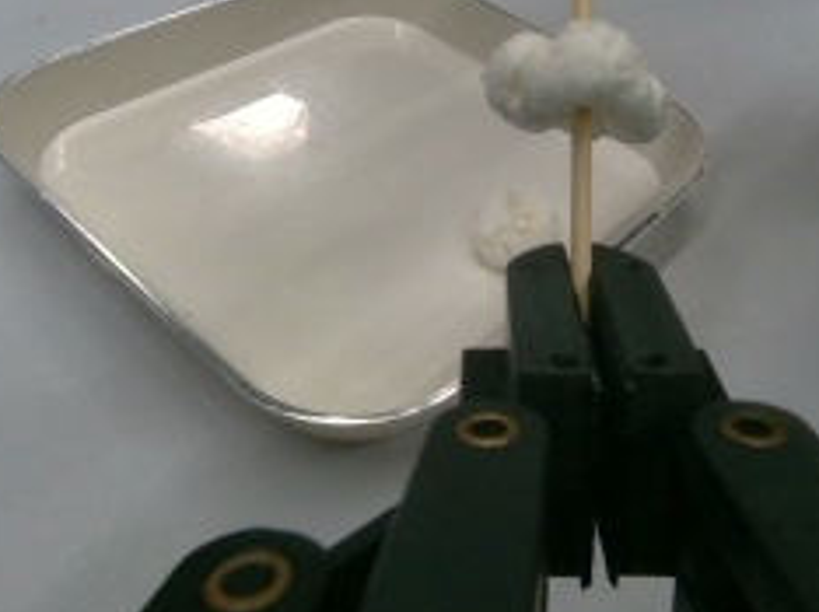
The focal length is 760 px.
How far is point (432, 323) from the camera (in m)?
0.179
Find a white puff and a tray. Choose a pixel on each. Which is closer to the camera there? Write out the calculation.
White puff: at (516, 229), depth ≈ 19.3 cm
Tray: at (264, 148), depth ≈ 21.5 cm
Depths: 19.3 < 21.5
Closer to the camera: white puff
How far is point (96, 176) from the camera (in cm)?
19.9
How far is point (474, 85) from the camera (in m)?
0.250
